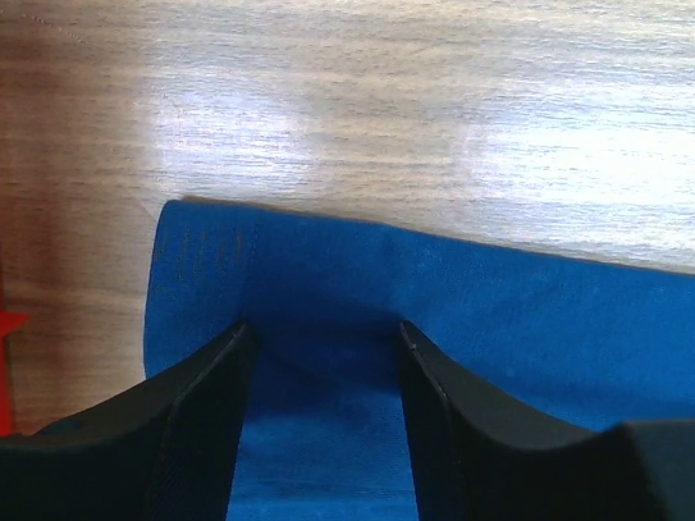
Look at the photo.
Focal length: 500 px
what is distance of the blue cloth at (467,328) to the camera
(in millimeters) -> 150 mm.
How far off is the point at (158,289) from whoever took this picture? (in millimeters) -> 148 mm.
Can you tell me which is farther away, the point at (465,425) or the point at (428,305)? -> The point at (428,305).
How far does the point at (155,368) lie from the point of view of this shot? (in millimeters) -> 153 mm.
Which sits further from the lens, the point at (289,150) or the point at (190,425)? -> The point at (289,150).
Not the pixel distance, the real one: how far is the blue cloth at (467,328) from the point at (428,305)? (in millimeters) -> 14 mm.
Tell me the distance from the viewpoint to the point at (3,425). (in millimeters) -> 155 mm.
